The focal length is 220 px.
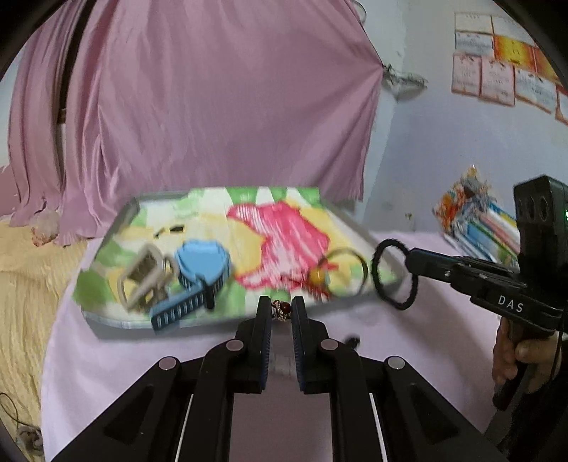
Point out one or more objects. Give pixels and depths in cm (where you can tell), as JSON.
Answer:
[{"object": "blue hair clip", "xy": [199, 267], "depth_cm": 19.6}, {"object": "yellow blanket", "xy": [25, 284]}, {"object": "pink curtain", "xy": [213, 107], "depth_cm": 75.3}, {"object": "gold bangle", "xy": [346, 272]}, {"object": "pink sheet", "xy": [178, 355]}, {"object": "colourful tray", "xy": [117, 320]}]

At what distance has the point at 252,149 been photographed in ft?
3.00

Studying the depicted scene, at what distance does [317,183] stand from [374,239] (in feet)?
2.86

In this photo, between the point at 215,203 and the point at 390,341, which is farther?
the point at 215,203

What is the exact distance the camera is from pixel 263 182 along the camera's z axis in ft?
3.32

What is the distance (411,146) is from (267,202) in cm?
118.7

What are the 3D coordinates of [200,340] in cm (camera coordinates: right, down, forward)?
(-6.8, 7.8, 16.4)

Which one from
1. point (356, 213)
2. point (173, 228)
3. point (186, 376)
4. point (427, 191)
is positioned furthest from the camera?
point (356, 213)

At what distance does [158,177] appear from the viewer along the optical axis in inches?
30.36

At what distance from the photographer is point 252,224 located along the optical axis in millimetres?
335

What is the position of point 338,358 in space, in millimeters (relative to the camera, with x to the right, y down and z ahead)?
(21, 40, 71)

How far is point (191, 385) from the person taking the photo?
0.06 metres

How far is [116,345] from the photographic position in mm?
133

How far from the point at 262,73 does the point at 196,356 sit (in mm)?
1046

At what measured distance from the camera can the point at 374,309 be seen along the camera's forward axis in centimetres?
23.1

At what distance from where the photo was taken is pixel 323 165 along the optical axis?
1.05m

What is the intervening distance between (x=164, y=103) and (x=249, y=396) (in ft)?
3.21

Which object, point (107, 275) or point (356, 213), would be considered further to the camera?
point (356, 213)
